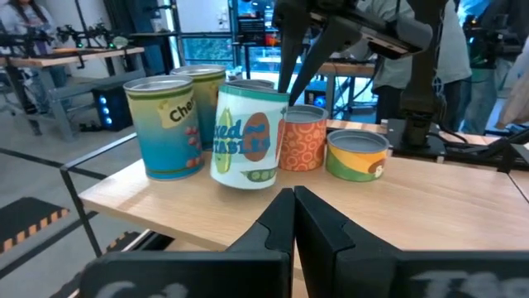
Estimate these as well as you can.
Is the short metal can at (162, 107) to the gripper's left or to its right?
left
Could you estimate how far the orange-patterned can at (302, 156) is from the camera (inches)?
about 11.4 inches
Figure out whether the teal-and-white can at (252, 104) lies left or right of the hand.
left
What lateral offset separates the orange-patterned can at (302, 156) from the gripper's fingertips (inches)?
1.1 inches to the right
what is distance of the teal-and-white can at (252, 104) to the camera
I need it in inches.
about 8.5 inches
